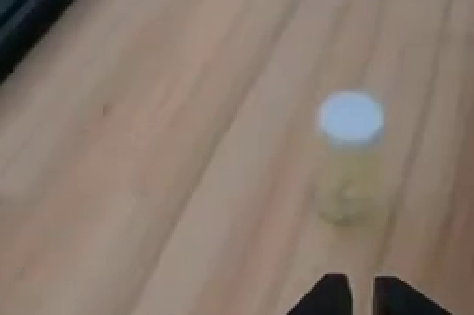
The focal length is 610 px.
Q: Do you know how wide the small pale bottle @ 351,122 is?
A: ~22 mm.
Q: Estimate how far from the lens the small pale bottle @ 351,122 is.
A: ~239 mm.
